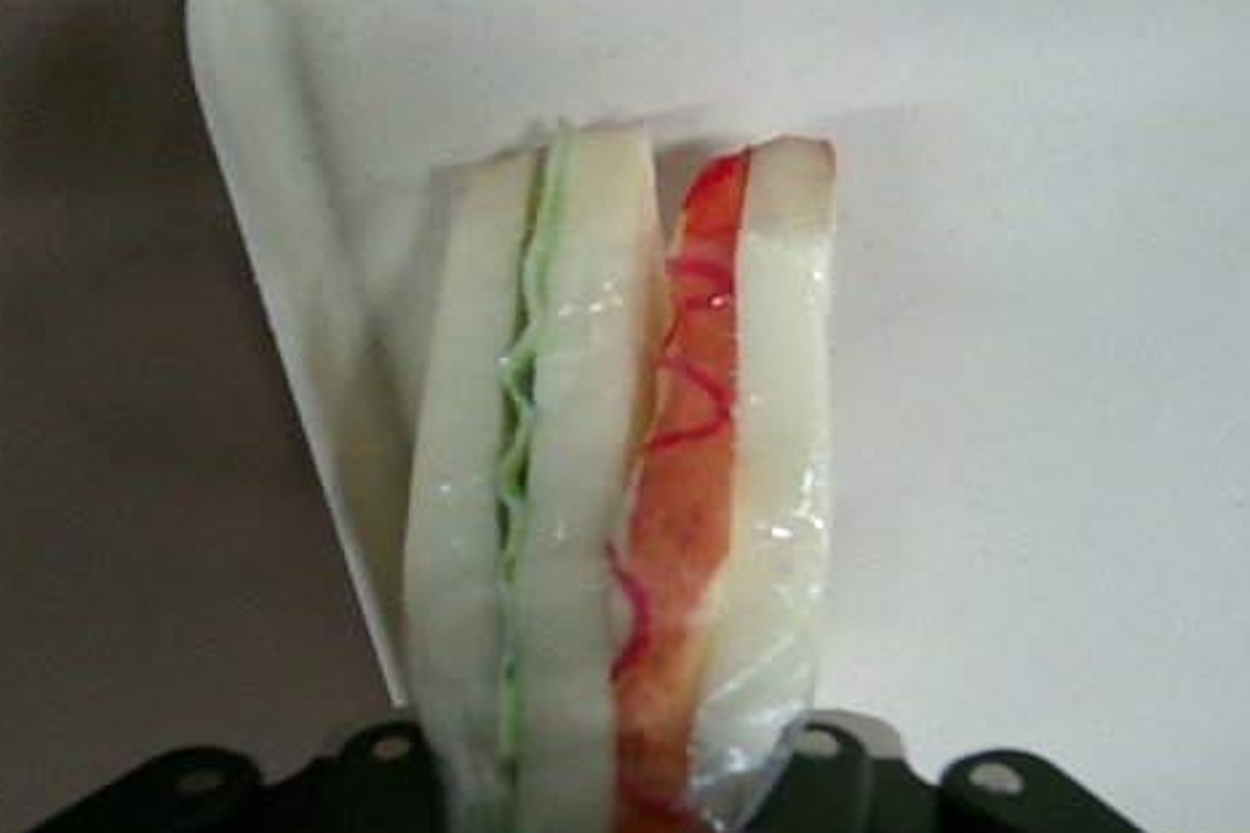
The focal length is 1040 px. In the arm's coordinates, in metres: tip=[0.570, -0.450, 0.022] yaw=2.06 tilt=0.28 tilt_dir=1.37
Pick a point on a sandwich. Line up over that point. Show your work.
Sandwich: pixel (620, 556)
Spot straight below the gripper: (621, 595)
Gap right in the picture ≈ -0.007 m
Gap up in the picture ≈ 0.048 m
Picture right, in the arm's axes = (cos(yaw), sin(yaw)) = (cos(2.06), sin(2.06)) = (-0.470, 0.883)
Picture up, in the arm's axes = (-sin(yaw), cos(yaw)) = (-0.883, -0.470)
Move = gap right × picture right + gap up × picture up = -0.007 × (-0.470, 0.883) + 0.048 × (-0.883, -0.470) = (-0.039, -0.029) m
Goal = tip + move = (0.570, -0.450) + (-0.039, -0.029) = (0.531, -0.479) m
Length of the move = √((-0.039)² + (-0.029)²) = 0.049 m
Lined up before the move (within 0.02 m)? 0.049 ≥ 0.02, so no
